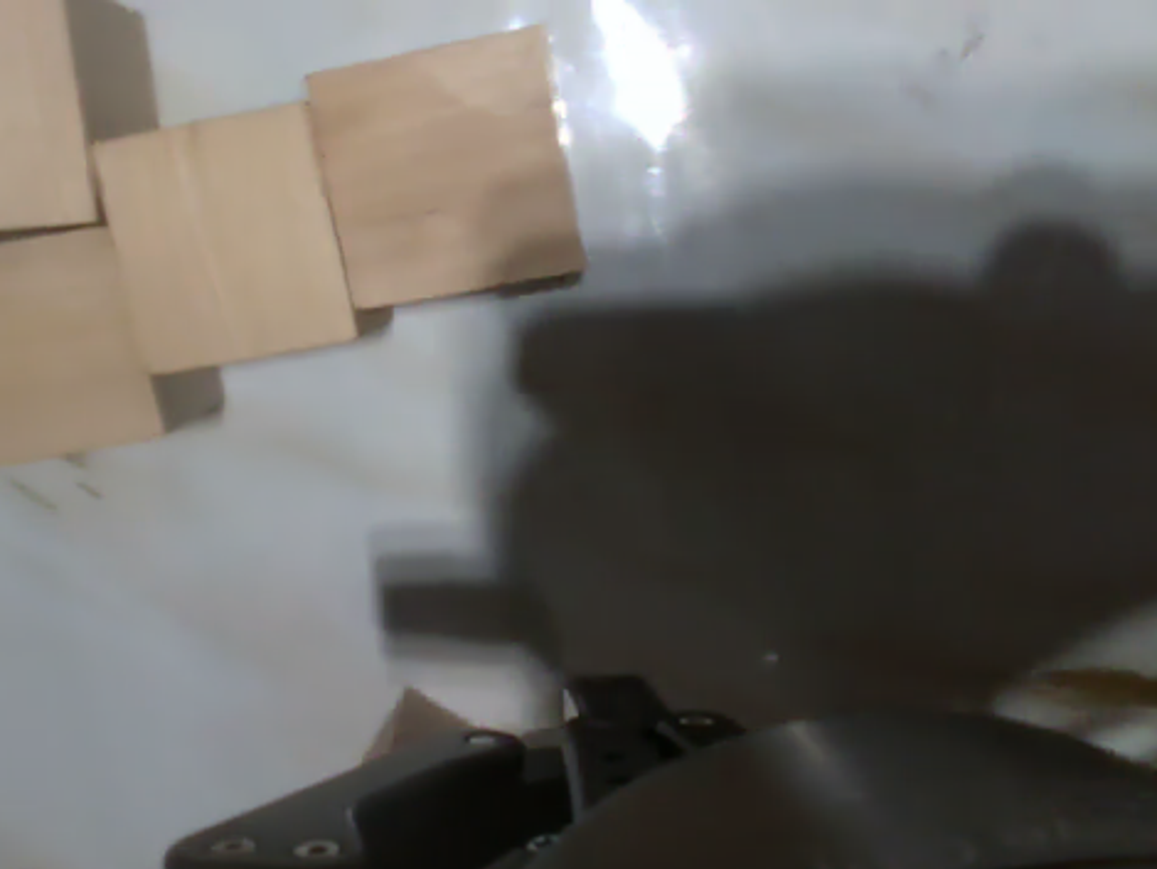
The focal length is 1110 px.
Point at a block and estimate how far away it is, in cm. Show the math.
Location: (446, 176)
Endpoints: (425, 52), (469, 292)
Apparent size = √((469 - 425)² + (292 - 52)²) = 244 px
True size ≈ 4.8 cm
Distance from the camera = focal length × true size / apparent size = 1110 × 4.8 / 244 = 21.8 cm
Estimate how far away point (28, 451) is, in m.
0.253
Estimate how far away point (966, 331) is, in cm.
26.6
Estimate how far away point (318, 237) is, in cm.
23.3
